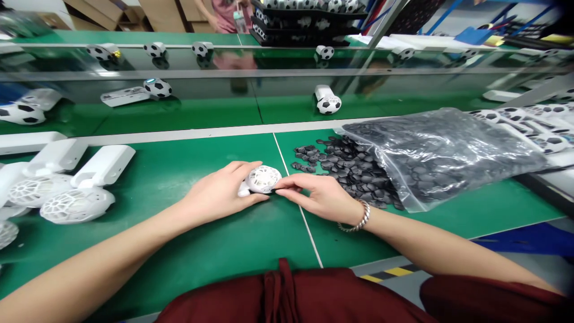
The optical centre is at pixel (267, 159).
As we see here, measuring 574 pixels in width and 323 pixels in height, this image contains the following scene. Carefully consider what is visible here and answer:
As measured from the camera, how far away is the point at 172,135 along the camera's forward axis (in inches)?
13.31

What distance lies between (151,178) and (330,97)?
1.624ft

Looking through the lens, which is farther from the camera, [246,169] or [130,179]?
[130,179]

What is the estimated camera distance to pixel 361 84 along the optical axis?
6.375 feet

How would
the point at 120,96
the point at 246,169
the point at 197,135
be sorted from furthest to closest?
1. the point at 120,96
2. the point at 197,135
3. the point at 246,169

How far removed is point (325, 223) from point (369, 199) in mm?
104

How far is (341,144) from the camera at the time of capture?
1.110 ft

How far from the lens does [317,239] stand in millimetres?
221

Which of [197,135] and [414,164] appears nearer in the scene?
[414,164]

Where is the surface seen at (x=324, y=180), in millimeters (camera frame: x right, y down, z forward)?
(75, 37, 183)

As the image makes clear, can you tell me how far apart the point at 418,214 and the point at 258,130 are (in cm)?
38.4

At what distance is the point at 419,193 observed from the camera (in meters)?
0.245

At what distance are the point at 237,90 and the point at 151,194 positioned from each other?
5.852 ft

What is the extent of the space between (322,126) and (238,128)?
0.704 ft

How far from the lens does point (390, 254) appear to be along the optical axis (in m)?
0.217

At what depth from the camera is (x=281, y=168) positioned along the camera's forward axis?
0.295 meters

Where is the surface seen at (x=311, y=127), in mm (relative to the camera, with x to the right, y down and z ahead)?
(112, -109, 358)

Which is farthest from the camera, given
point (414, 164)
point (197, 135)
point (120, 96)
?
point (120, 96)

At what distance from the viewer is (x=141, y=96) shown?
396 millimetres

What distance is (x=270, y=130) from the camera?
0.358m

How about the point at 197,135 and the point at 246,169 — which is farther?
the point at 197,135

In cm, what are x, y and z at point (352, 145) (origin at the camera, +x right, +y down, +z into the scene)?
(19.3, -4.4, 32.0)

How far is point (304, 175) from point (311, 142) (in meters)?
0.187
